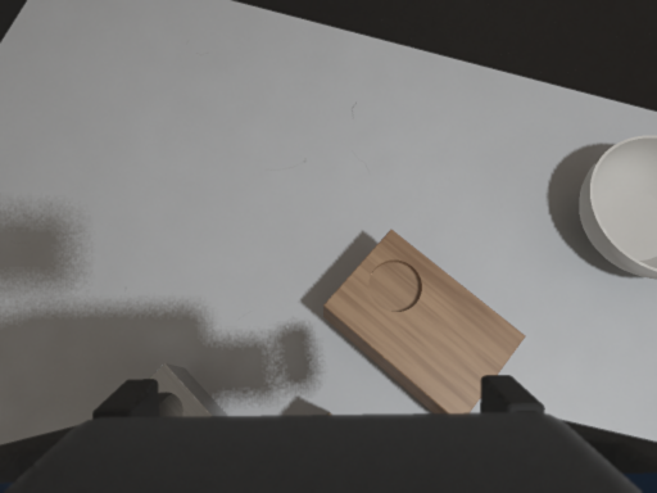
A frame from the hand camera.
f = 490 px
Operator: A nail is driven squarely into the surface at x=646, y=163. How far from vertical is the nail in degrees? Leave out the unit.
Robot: 58
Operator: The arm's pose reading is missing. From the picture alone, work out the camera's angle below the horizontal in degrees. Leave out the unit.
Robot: 72
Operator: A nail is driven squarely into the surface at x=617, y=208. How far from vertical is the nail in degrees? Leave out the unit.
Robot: 0
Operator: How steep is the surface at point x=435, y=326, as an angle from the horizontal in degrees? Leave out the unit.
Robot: 0
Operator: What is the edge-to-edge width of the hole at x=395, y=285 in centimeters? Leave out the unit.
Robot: 2.7
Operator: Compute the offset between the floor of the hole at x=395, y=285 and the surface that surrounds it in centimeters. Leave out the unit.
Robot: 0.4
